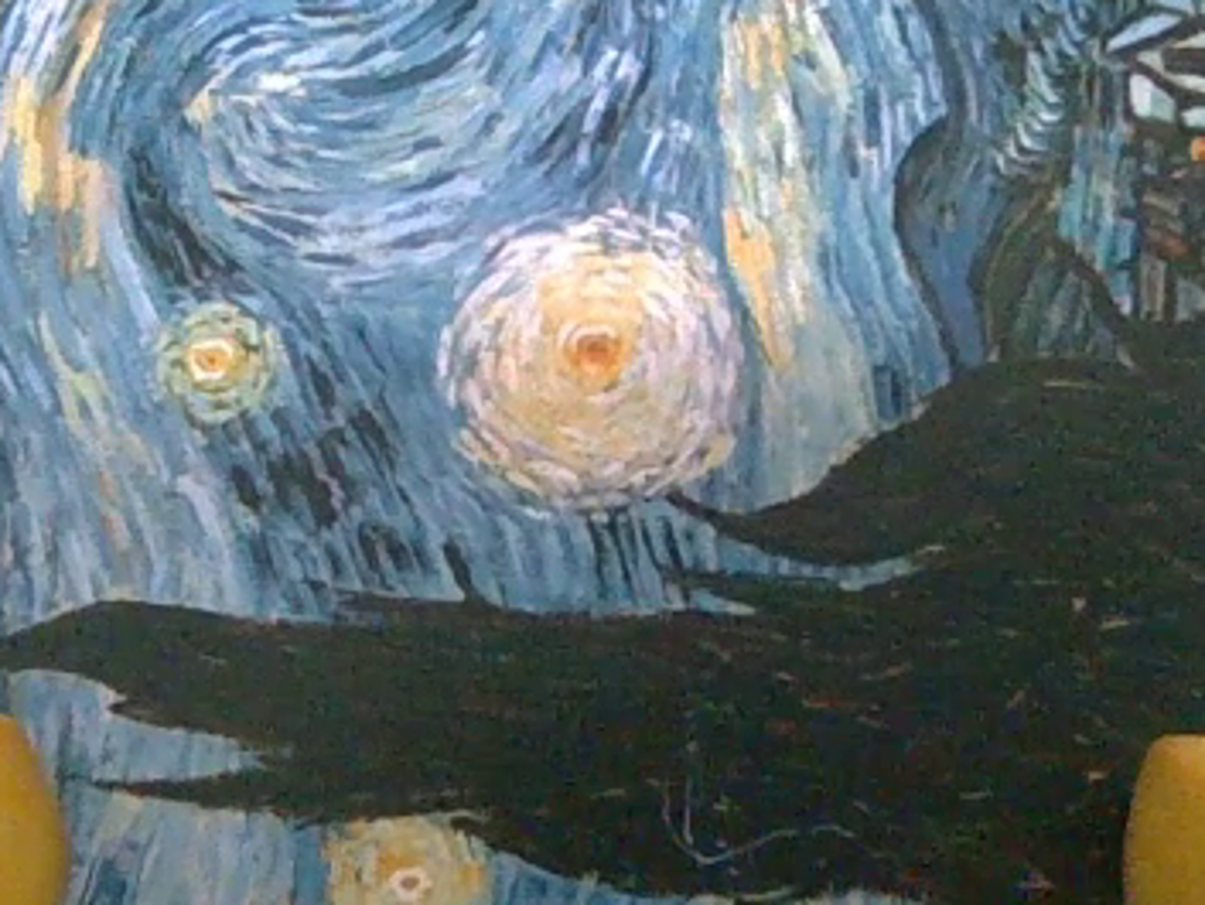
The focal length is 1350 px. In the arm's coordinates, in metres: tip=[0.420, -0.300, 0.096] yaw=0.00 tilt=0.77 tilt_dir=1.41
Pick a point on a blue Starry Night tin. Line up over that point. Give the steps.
Blue Starry Night tin: at (523, 93)
Going straight down, the gripper lands at: (579, 798)
Offset right in the image: about -0.005 m
Offset up in the image: about 0.053 m
Image right, in the arm's axes = (cos(yaw), sin(yaw)) = (cos(0.00), sin(0.00)) = (1.000, 0.000)
Image up, in the arm's axes = (-sin(yaw), cos(yaw)) = (0.000, 1.000)
Move = offset right * image right + offset up * image up = -0.005 * (1.000, 0.000) + 0.053 * (0.000, 1.000) = (-0.005, 0.053) m
Target = tip + move = (0.420, -0.300) + (-0.005, 0.053) = (0.415, -0.247) m
Length of the move = sqrt((-0.005)^2 + 0.053^2) = 0.053 m
Lined up to begin with (within 0.02 m)? 0.053 >= 0.02, so no
